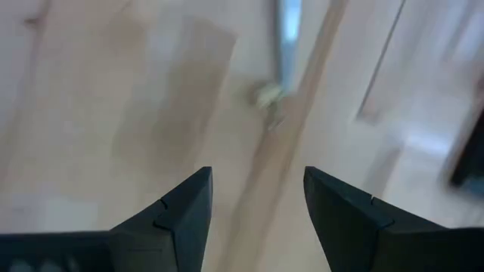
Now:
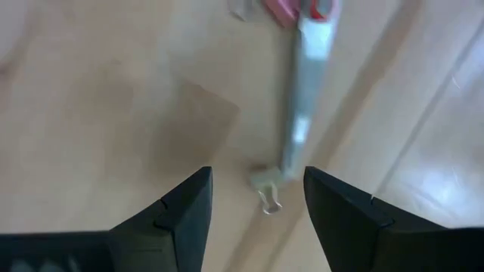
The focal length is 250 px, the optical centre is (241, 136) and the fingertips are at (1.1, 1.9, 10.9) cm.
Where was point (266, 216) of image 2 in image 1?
[272, 131]
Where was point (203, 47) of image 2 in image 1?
out of view
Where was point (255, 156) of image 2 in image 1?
[255, 76]
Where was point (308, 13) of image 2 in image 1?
out of view
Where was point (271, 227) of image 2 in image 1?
[277, 142]
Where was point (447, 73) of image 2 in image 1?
out of view
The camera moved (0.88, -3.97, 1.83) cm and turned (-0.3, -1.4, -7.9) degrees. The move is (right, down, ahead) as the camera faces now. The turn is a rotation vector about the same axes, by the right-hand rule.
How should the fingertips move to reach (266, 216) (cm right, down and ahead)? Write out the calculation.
Match in image 1: (272, 131)
Lens distortion: small
Corrected for the turn = (272, 131) rotated by (0.3, 1.4, 7.9) degrees = (279, 134)
Shift in y = 134 − 216 = -82 px
Pixels from centre = 134 − 136 = -2 px
Depth = (focal length × move down − pixels from centre × move ahead) / shift = (250 × (-3.97) − (-2) × 1.83) / (-82) = (-992.5 − (-3.66)) / (-82) = -988.84 / (-82) = 12.1 cm
Right of the camera = (x − centre x) × depth / focal length = (266 − 241) × 12.1 / 250 = 1.2 cm
Down from the camera = (y − centre y) × depth / focal length = (216 − 136) × 12.1 / 250 = 3.9 cm
From the fingertips = (right, down, depth) − fingertips = (1.2, 3.9, 12.1) − (1.1, 1.9, 10.9) = (0.1, 2.0, 1.2) cm
Would the fingertips close on that exact spot? no
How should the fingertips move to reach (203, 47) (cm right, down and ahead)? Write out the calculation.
Match in image 1: out of view, so can't triangulate
Depth ≈ 10.1 cm
Right of the camera = (x − centre x) × depth / focal length = (203 − 241) × 10.1 / 250 = -1.5 cm
Down from the camera = (y − centre y) × depth / focal length = (47 − 136) × 10.1 / 250 = -3.6 cm
From the fingertips = (right, down, depth) − fingertips = (-1.5, -3.6, 10.1) − (1.1, 1.9, 10.9) = (-2.6, -5.5, -0.8) cm
Would the fingertips close on that exact spot? no
